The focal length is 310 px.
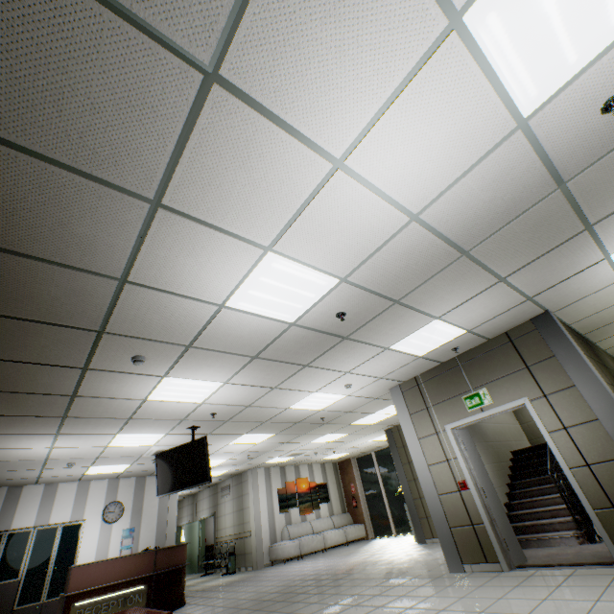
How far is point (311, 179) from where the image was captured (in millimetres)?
2391

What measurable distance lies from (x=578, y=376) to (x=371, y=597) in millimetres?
4640

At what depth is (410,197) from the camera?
2691 millimetres

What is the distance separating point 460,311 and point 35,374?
5.95 meters

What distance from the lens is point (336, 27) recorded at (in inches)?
65.6

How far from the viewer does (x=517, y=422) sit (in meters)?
10.2

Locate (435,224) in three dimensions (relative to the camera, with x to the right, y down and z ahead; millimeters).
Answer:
(1256, -814, 3012)

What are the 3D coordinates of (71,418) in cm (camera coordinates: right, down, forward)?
(-414, 197, 540)

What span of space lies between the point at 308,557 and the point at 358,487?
3924 millimetres

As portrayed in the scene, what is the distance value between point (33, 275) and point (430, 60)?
11.4 ft

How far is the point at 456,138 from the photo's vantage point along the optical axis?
2.31 metres

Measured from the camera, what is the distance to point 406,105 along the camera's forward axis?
6.75 ft

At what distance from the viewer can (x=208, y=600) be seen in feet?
24.0

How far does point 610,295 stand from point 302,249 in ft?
17.7

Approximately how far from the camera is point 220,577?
11148 mm

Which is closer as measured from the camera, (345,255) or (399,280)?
(345,255)

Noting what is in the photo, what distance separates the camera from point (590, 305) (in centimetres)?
522

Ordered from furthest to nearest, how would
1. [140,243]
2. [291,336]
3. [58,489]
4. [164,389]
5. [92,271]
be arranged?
[58,489] > [164,389] > [291,336] > [92,271] > [140,243]

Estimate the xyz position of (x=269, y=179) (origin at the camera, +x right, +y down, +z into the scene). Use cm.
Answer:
(-29, -96, 233)

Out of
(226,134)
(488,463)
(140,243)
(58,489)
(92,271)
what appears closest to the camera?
(226,134)

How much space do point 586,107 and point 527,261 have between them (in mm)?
1892

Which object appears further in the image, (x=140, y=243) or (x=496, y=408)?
(x=496, y=408)

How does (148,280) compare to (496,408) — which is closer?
(148,280)
